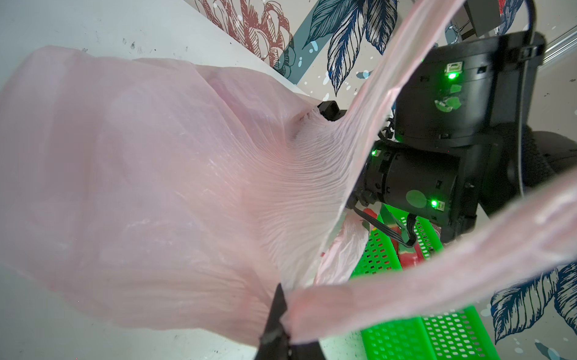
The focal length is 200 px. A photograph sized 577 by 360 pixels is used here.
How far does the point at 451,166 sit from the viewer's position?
0.139 metres

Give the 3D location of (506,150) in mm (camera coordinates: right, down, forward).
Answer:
(132, -17, 124)

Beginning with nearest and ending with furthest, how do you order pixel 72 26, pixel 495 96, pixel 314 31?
pixel 495 96, pixel 72 26, pixel 314 31

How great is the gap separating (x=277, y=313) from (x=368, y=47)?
0.677 m

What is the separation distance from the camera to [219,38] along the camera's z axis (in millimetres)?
435

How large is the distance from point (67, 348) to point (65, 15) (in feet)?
1.035

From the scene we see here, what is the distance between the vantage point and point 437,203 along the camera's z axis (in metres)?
0.146

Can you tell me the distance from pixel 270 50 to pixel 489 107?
0.520m

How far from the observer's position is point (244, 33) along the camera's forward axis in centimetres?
48.9

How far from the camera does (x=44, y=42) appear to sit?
0.652 feet

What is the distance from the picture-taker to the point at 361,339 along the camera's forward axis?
30.0 centimetres

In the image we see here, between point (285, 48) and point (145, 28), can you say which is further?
point (285, 48)

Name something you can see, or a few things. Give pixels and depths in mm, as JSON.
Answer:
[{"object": "basket", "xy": [439, 338], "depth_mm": 387}]

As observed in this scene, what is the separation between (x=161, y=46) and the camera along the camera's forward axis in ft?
1.017

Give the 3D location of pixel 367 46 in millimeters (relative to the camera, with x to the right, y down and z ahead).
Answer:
(222, -351, 571)

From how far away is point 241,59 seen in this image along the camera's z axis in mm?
455

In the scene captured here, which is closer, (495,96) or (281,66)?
(495,96)

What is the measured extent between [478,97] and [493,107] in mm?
12
